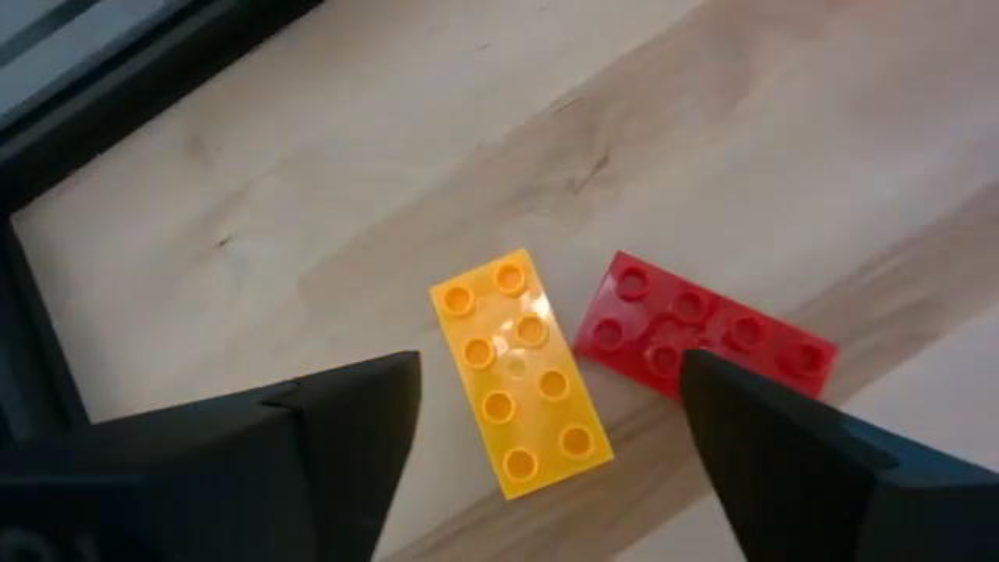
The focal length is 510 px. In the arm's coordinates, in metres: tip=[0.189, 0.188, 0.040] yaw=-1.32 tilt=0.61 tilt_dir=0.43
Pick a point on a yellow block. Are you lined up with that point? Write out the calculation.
Yellow block: pixel (520, 372)
Where the gripper would land, going straight down: (556, 382)
Offset right in the image ~ -0.010 m
Offset up in the image ~ 0.002 m
Image right, in the arm's axes = (cos(yaw), sin(yaw)) = (cos(-1.32), sin(-1.32)) = (0.248, -0.969)
Image up, in the arm's axes = (-sin(yaw), cos(yaw)) = (0.969, 0.248)
Move = offset right * image right + offset up * image up = -0.010 * (0.248, -0.969) + 0.002 * (0.969, 0.248) = (-0.001, 0.010) m
Target = tip + move = (0.189, 0.188) + (-0.001, 0.010) = (0.188, 0.198) m
Length of the move = sqrt((-0.001)**2 + 0.010**2) = 0.010 m
Lined up (within 0.02 m)? 0.010 < 0.02, so yes
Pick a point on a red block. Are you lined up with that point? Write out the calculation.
Red block: pixel (704, 325)
Where the gripper would land, going straight down: (556, 382)
Offset right in the image ~ 0.042 m
Offset up in the image ~ 0.015 m
Image right, in the arm's axes = (cos(yaw), sin(yaw)) = (cos(-1.32), sin(-1.32)) = (0.248, -0.969)
Image up, in the arm's axes = (-sin(yaw), cos(yaw)) = (0.969, 0.248)
Move = offset right * image right + offset up * image up = 0.042 * (0.248, -0.969) + 0.015 * (0.969, 0.248) = (0.025, -0.037) m
Target = tip + move = (0.189, 0.188) + (0.025, -0.037) = (0.214, 0.151) m
Length of the move = sqrt(0.025**2 + (-0.037)**2) = 0.045 m
Lined up (within 0.02 m)? 0.045 >= 0.02, so no
